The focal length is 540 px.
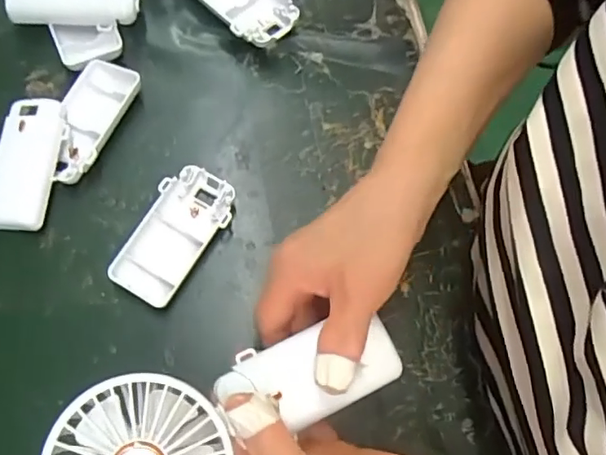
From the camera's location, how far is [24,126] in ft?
1.186

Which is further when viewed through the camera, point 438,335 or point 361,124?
point 361,124

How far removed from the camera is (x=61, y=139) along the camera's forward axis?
367 mm

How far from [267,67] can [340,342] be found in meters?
0.236

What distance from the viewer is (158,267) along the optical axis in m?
0.343

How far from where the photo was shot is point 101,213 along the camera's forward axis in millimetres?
367

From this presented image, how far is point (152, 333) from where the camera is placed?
0.338 meters

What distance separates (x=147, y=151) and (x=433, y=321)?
22.9 cm

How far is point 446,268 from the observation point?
14.46 inches

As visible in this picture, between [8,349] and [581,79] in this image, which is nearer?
[581,79]

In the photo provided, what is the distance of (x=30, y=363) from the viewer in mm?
324

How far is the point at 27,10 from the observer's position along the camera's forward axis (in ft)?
1.297

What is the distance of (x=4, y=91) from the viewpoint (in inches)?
15.96

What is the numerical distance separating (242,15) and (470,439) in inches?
12.83

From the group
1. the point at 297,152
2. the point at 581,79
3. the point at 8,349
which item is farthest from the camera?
the point at 297,152

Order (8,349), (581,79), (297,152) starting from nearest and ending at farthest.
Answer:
(581,79) → (8,349) → (297,152)

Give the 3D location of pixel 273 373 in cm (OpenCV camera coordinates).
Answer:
(-1.5, 7.3, 26.4)

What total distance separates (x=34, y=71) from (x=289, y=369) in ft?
1.010

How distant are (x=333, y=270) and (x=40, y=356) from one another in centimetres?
20.1

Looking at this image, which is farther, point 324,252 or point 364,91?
point 364,91

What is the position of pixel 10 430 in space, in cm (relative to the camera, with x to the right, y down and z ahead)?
(-18.0, 12.4, 31.0)

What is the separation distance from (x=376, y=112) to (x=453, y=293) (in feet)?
0.467

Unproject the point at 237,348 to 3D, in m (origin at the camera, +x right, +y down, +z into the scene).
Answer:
(-0.043, 0.079, 0.347)
